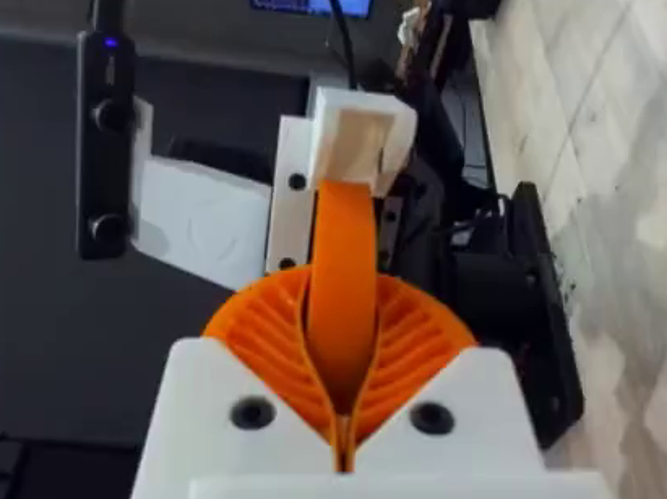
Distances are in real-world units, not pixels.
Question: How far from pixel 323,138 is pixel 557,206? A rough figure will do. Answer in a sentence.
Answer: The Euclidean distance from pixel 557,206 to pixel 323,138 measures 0.3 meters.

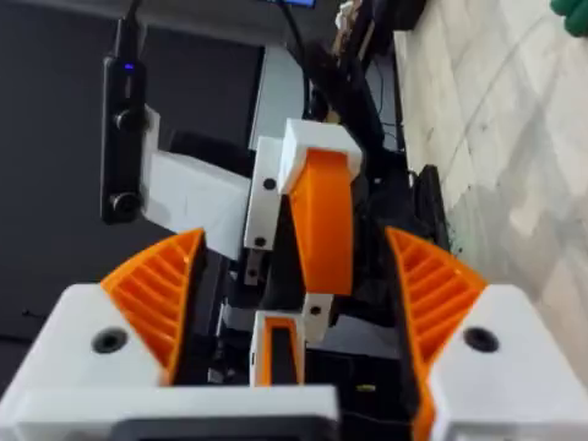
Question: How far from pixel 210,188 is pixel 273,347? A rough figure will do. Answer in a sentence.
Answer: The Euclidean distance from pixel 273,347 to pixel 210,188 measures 0.1 meters.

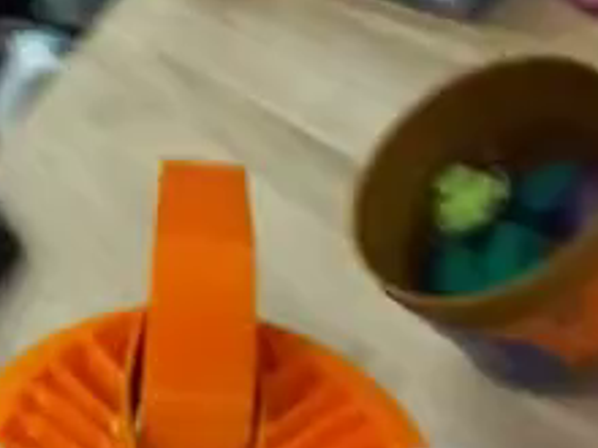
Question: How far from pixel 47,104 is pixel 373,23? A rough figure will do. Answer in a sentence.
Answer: The Euclidean distance from pixel 373,23 to pixel 47,104 measures 0.4 meters.

